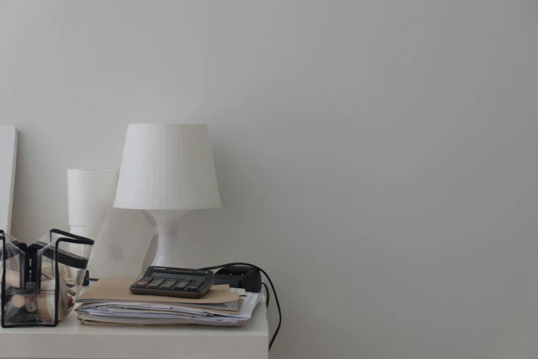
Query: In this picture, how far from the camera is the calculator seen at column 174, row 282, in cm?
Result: I'd say 135.3 cm.
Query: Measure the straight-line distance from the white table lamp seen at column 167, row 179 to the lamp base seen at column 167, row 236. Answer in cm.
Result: That's roughly 12.6 cm.
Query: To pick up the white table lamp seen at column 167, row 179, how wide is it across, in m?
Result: I'd put it at 0.176 m.
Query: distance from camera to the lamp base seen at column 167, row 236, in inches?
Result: The camera is 61.2 in from the lamp base seen at column 167, row 236.
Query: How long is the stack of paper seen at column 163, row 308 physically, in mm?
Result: 271 mm, roughly.
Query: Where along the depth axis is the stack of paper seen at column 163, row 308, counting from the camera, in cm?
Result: Looks like 130.1 cm.
